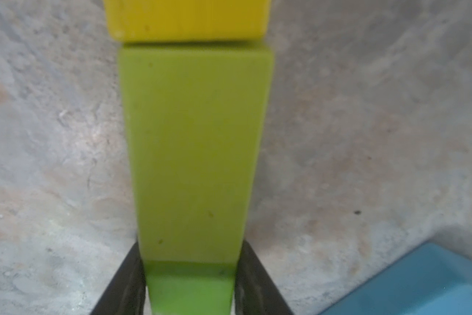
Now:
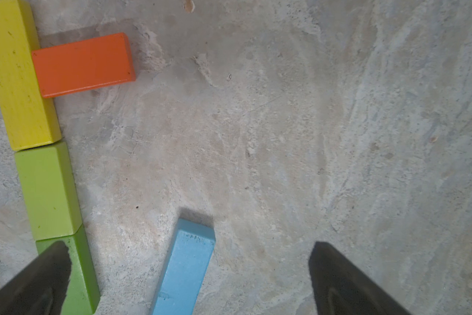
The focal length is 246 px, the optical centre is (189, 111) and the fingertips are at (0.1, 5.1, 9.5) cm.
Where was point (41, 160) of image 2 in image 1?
[215, 77]
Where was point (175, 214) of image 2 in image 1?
[424, 234]
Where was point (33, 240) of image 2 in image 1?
[121, 232]
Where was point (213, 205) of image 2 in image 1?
out of view
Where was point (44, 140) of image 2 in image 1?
[242, 26]
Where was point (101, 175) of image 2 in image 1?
[314, 141]
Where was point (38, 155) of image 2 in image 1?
[207, 65]
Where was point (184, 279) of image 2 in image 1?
out of view
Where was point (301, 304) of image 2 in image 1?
out of view
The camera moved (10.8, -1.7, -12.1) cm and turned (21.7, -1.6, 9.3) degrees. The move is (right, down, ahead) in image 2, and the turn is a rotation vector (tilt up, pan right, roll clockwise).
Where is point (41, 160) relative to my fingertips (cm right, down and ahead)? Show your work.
Match in image 1: (215, 77)
Lens distortion: small
Without the rotation = (215, 77) rotated by (-21.7, 1.6, -9.3) degrees = (224, 167)
Shift in x = 224 − 41 = 183 px
Pixels from centre = 224 − 189 = 35 px
Depth = (focal length × move right − pixels from centre × move ahead) ÷ shift = (246 × 10.8 − 35 × (-12.1)) ÷ 183 = (2656.8 − (-423.5)) ÷ 183 = 3080.3 ÷ 183 = 16.8 cm
Right of the camera ≈ -10.1 cm
Down from the camera ≈ 3.1 cm
Offset = (right, down, depth) − fingertips = (-10.1, 3.1, 16.8) − (0.1, 5.1, 9.5) = (-10.2, -2.0, 7.3) cm
Between the fingers? no
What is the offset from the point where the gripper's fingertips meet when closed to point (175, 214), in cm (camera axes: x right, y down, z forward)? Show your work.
Match in image 1: (424, 234)
Lens distortion: small
Without the rotation = (424, 234) rotated by (-21.7, 1.6, -9.3) degrees = (544, 331)
Shift in x = 544 − 175 = 369 px
Pixels from centre = 544 − 189 = 355 px
Depth = (focal length × move right − pixels from centre × move ahead) ÷ shift = (246 × 10.8 − 355 × (-12.1)) ÷ 369 = (2656.8 − (-4295.5)) ÷ 369 = 6952.3 ÷ 369 = 18.8 cm
Right of the camera ≈ -1.1 cm
Down from the camera ≈ 7.4 cm
Offset = (right, down, depth) − fingertips = (-1.1, 7.4, 18.8) − (0.1, 5.1, 9.5) = (-1.2, 2.3, 9.3) cm
Between the fingers? no
